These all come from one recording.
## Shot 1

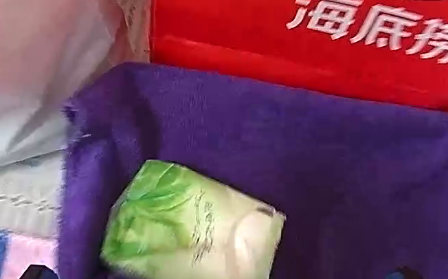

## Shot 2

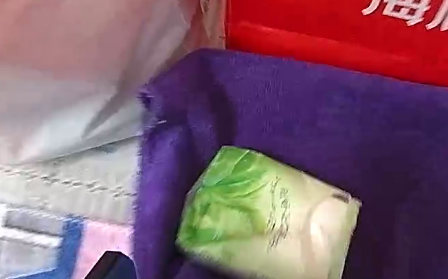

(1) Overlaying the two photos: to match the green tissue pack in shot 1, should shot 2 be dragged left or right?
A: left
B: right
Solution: A
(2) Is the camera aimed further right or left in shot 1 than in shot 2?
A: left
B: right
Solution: B
